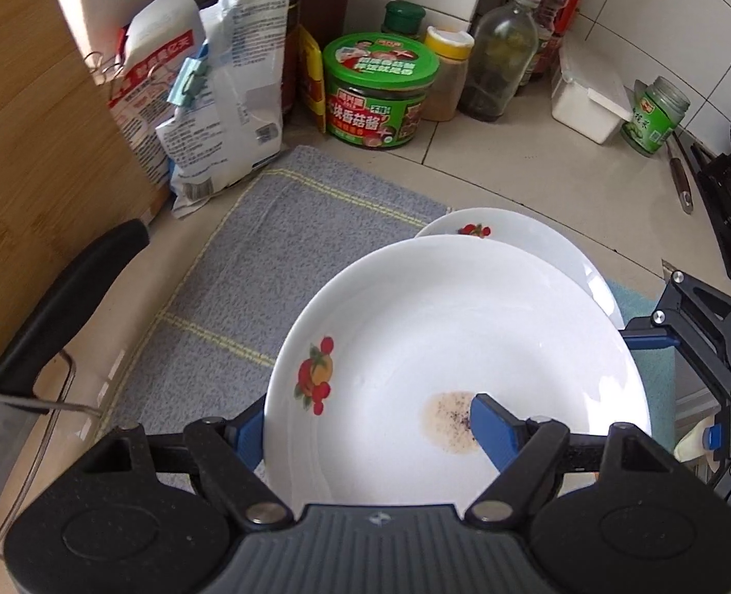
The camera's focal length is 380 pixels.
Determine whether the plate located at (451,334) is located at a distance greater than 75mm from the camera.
yes
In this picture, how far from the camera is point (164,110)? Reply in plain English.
The camera sees point (164,110) at a depth of 241mm.
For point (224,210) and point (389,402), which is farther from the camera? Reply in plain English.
Looking at point (224,210) and point (389,402), the one further back is point (224,210).
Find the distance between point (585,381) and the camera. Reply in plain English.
From the viewpoint of this photo, point (585,381) is 165mm away.
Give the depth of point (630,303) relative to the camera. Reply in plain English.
By my estimate, point (630,303) is 303mm from the camera.
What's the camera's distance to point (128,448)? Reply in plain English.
Point (128,448) sits 79mm from the camera.
